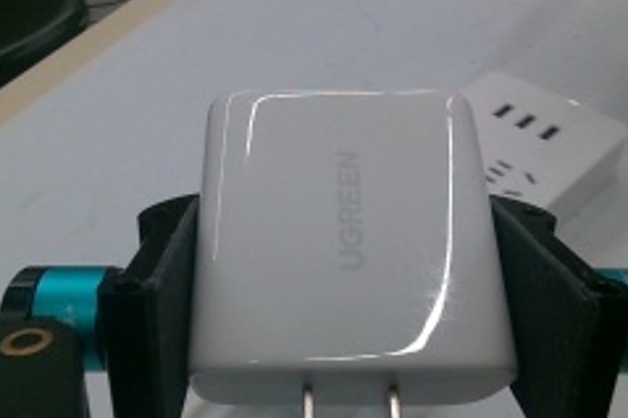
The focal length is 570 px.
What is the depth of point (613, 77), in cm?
35.9
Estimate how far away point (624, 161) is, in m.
0.310
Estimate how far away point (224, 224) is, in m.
0.097
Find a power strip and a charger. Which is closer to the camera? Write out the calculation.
Power strip: pixel (550, 143), depth ≈ 28.5 cm
Charger: pixel (353, 314), depth ≈ 8.8 cm
Depths: 8.8 < 28.5
Closer: charger
